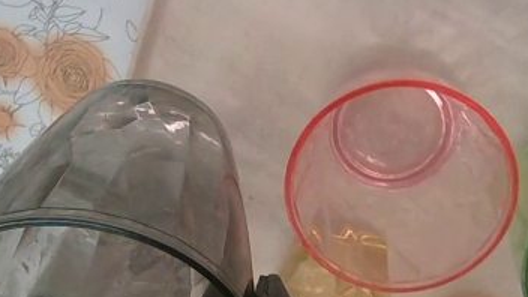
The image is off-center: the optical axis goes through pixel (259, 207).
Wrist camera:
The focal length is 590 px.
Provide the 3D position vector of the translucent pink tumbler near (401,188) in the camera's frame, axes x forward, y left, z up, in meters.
0.308, -0.074, 0.010

